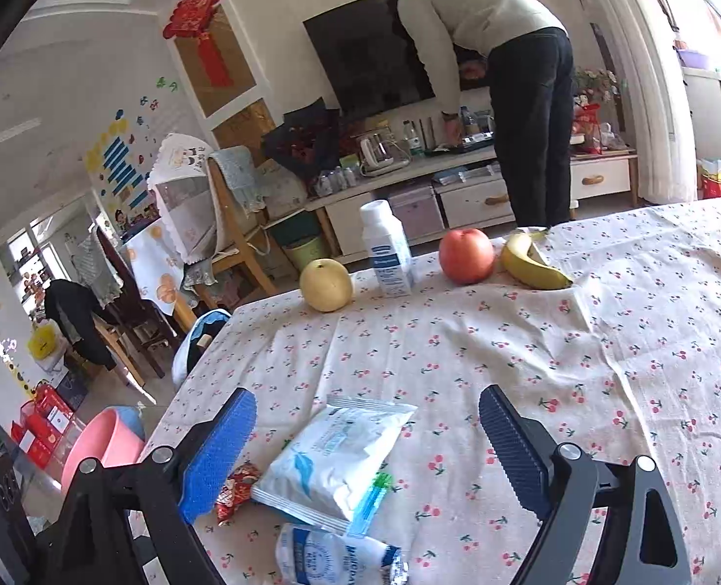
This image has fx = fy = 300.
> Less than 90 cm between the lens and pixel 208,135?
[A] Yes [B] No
[B]
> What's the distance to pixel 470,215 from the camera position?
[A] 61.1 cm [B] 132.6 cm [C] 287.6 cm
[B]
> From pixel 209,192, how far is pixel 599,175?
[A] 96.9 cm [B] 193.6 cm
[B]
